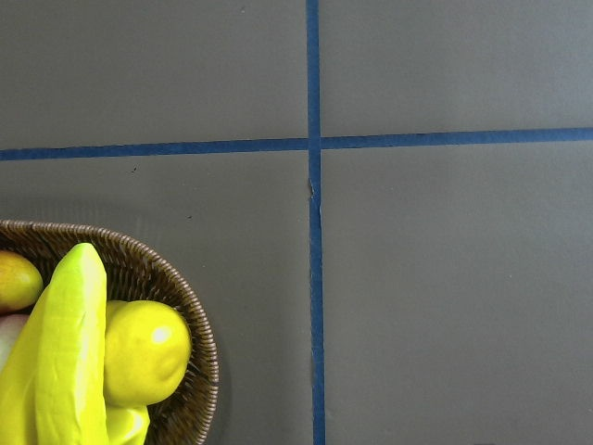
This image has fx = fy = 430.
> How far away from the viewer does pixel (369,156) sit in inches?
14.0 inches
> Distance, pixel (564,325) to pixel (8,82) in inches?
20.6 inches
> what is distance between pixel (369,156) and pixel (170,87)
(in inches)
7.1 inches
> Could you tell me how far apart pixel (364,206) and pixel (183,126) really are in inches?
6.7 inches
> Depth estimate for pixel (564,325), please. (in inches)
13.6 inches
